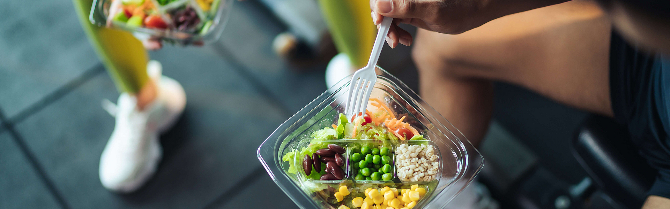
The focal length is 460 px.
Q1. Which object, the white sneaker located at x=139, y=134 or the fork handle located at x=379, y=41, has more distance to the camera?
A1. The white sneaker.

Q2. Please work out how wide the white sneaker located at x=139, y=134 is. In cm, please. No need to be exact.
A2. About 11cm.

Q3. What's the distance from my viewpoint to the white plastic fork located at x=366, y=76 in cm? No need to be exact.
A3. About 39cm.

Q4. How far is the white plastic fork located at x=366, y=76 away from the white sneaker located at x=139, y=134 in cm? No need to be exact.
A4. About 45cm.

